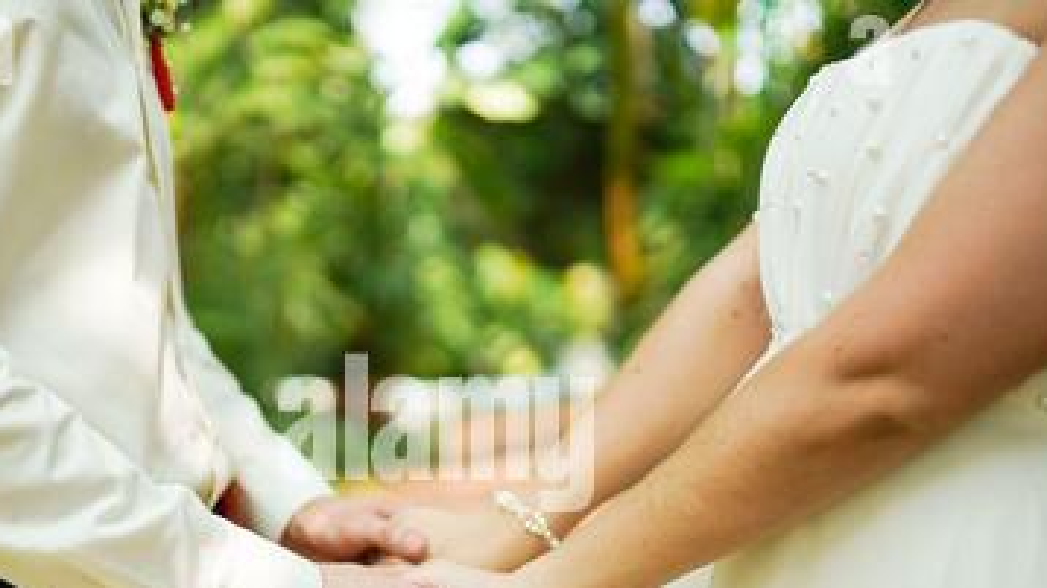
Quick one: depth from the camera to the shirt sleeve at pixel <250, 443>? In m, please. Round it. Approximately 1.94 m
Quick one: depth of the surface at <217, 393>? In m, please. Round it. Approximately 1.96 m
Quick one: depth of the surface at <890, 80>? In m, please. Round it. Approximately 1.45 m
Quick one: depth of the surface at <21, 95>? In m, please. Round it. Approximately 1.52 m
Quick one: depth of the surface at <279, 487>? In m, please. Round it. Approximately 1.92 m
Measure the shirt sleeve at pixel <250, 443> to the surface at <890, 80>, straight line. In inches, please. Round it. Approximately 29 in
